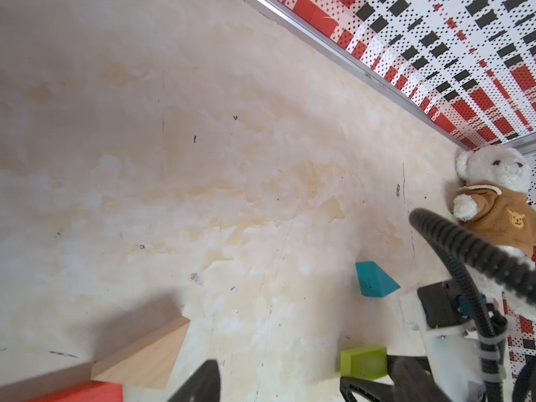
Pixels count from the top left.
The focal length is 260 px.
Horizontally speaking, is the tan triangle right of the tool tip?
Answer:
no
How far forward along the gripper's pointing direction does the tan triangle sit relative to the gripper's fingertips, in cm? Leave out the unit.
Answer:
4.4
